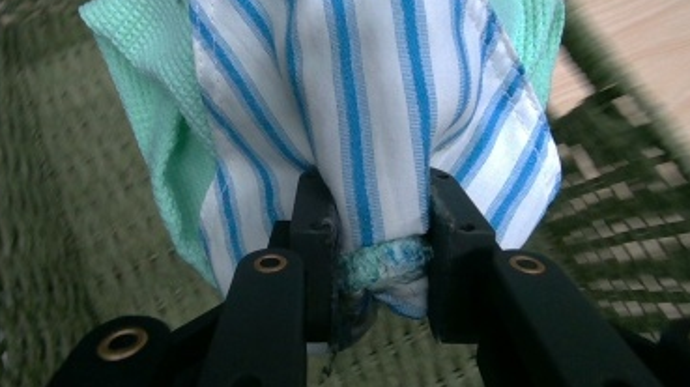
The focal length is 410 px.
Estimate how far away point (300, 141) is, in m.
0.10
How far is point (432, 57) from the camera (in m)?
0.09
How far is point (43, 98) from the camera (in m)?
0.26
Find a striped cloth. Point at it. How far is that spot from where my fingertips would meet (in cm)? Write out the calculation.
Where the fingertips would meet: pixel (373, 201), depth ≈ 11.4 cm
Striped cloth: pixel (363, 85), depth ≈ 8.5 cm
Ahead = object depth - fingertip depth = 8.5 - 11.4 = -2.9 cm
Right of the fingertips ≈ -0.4 cm
Down from the fingertips ≈ -2.6 cm
Total distance = √(ahead² + right² + down²) = √((-2.9)² + (-0.4)² + (-2.6)²) = 3.9 cm
